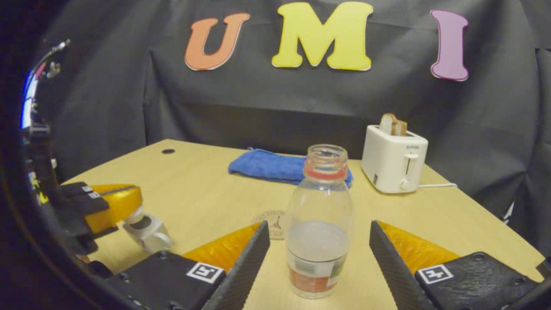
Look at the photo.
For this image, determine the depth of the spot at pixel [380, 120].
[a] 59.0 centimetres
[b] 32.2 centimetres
a

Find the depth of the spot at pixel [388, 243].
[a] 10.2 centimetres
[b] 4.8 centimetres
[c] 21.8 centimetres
a

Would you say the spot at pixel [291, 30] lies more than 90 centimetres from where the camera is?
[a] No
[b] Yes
a

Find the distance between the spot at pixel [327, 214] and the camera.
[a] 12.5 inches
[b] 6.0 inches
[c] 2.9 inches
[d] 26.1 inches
b

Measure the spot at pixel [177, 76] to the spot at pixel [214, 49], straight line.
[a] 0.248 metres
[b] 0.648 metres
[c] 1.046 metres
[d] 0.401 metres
a

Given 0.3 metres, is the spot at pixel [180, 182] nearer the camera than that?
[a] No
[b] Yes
a

